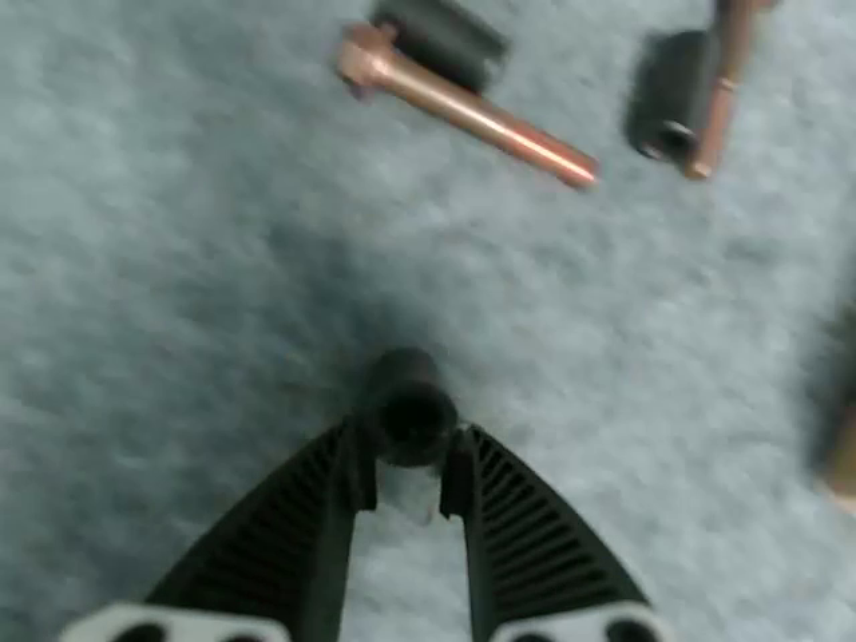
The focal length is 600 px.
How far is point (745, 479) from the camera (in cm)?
15.8
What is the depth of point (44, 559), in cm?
11.9
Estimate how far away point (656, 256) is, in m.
0.165
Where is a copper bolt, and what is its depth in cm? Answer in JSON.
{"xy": [369, 63], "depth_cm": 14.3}
